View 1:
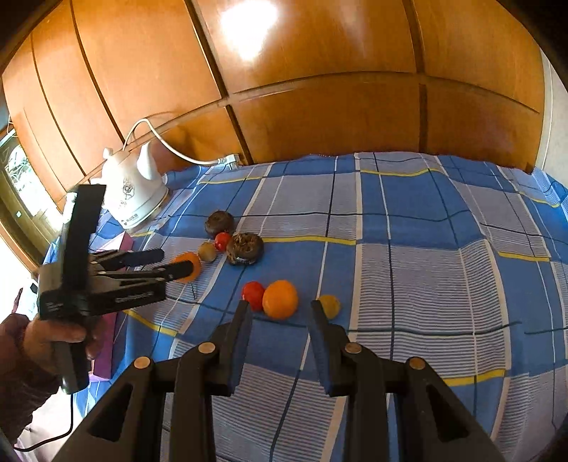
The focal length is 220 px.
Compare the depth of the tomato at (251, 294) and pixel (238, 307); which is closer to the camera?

Pixel (238, 307)

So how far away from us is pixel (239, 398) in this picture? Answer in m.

~0.158 m

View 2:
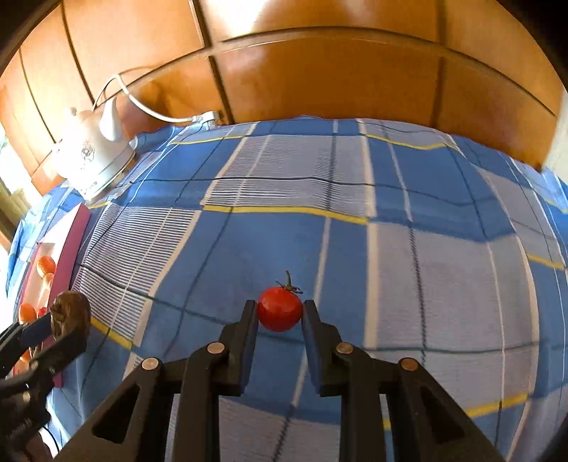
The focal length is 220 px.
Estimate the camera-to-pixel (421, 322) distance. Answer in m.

~0.122 m

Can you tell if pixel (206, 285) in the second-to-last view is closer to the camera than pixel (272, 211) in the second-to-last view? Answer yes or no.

Yes

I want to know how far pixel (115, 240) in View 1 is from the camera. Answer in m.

~0.368 m

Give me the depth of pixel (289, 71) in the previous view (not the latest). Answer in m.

~0.304 m

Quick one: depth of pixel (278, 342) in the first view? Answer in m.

~0.193 m

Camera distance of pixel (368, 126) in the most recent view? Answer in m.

~0.273 m

